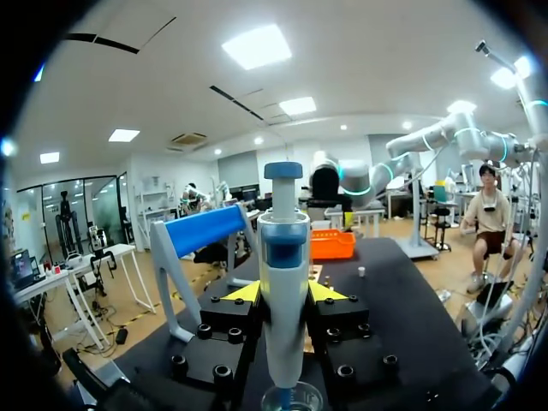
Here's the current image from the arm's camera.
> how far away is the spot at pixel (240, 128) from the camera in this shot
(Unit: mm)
3831 mm
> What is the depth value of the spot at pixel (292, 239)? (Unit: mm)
85 mm
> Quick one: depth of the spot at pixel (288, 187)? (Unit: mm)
90 mm
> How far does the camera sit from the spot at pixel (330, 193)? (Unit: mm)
444 mm
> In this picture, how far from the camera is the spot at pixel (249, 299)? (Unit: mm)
91 mm
